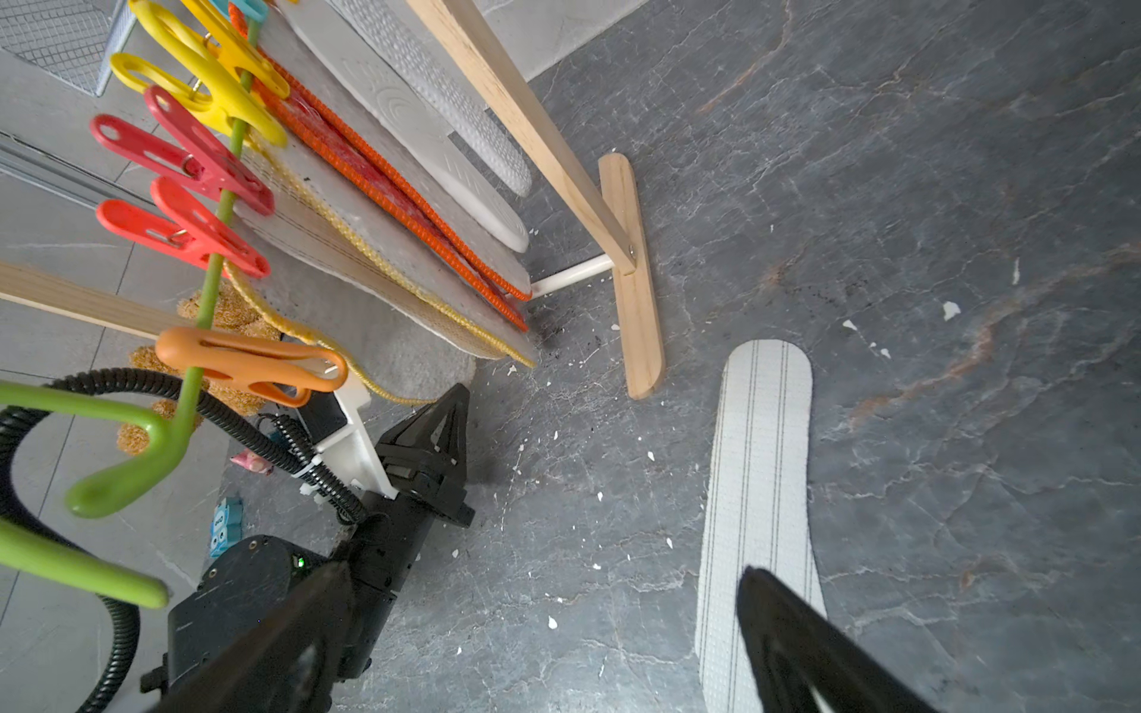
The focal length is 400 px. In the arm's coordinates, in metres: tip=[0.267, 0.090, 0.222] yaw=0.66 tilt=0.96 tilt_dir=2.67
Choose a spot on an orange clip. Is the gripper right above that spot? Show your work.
Orange clip: at (246, 364)
Going straight down, the gripper lands at: (716, 546)
Error right in the picture ≈ -0.112 m
Error up in the picture ≈ 0.063 m
Picture right, in the arm's axes = (cos(yaw), sin(yaw)) = (cos(0.66), sin(0.66)) = (0.790, 0.613)
Picture up, in the arm's axes = (-sin(yaw), cos(yaw)) = (-0.613, 0.790)
Move = error right * picture right + error up * picture up = -0.112 * (0.790, 0.613) + 0.063 * (-0.613, 0.790) = (-0.127, -0.019) m
Goal = tip + move = (0.267, 0.090) + (-0.127, -0.019) = (0.140, 0.071) m
Length of the move = sqrt((-0.127)^2 + (-0.019)^2) = 0.128 m
Lined up (within 0.02 m)? 0.128 >= 0.02, so no
